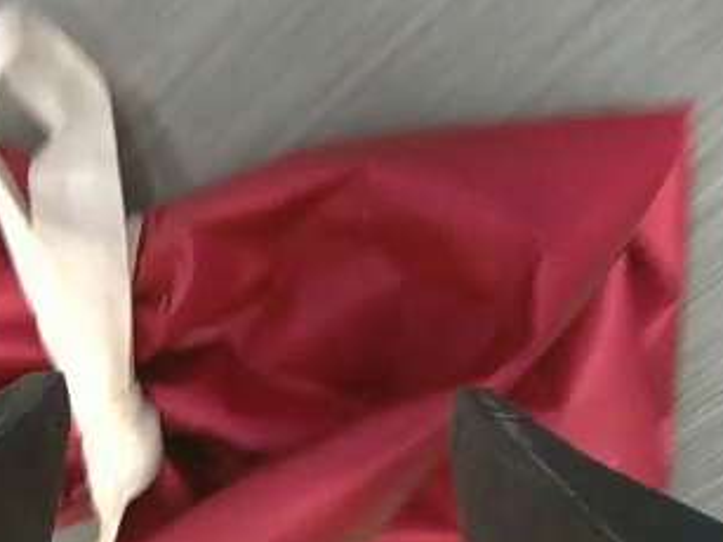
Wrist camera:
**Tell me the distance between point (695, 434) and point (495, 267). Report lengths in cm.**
~9.6 cm

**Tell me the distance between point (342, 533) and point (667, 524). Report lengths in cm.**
~14.5 cm

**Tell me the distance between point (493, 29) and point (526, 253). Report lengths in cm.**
~9.4 cm

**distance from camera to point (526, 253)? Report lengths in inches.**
~8.1 in

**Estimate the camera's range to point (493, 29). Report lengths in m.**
~0.273 m

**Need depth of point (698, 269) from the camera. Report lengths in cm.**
~26.5 cm

